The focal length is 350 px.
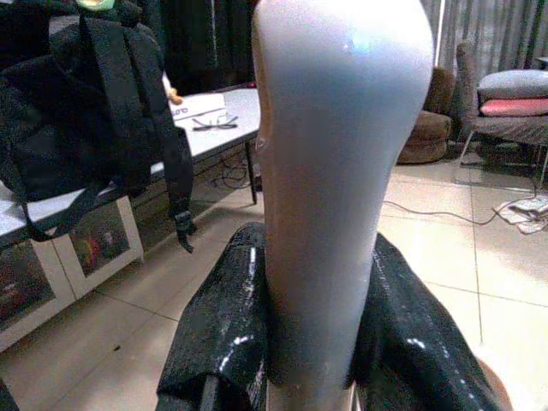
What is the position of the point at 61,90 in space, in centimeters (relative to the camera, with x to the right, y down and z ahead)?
(-28.6, -15.3, 46.0)

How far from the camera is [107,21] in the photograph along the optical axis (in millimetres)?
432

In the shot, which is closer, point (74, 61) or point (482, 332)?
point (74, 61)

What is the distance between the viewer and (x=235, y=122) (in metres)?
0.951

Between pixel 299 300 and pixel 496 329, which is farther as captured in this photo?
pixel 496 329

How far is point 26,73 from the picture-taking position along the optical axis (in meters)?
0.443

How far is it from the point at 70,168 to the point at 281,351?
21.34 inches

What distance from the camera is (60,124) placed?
0.481 meters

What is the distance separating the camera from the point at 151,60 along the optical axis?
0.485 meters

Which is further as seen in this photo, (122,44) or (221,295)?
(122,44)

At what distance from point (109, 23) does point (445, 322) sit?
507mm

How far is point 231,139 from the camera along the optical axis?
0.801m

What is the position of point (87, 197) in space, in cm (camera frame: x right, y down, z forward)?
(-27.9, -1.2, 51.5)

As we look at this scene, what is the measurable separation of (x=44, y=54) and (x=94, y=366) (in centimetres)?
88.8

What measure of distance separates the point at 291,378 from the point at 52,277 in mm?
1279

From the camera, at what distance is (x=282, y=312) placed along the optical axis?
6.4 cm

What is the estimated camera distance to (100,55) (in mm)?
424

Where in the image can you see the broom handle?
(337, 170)
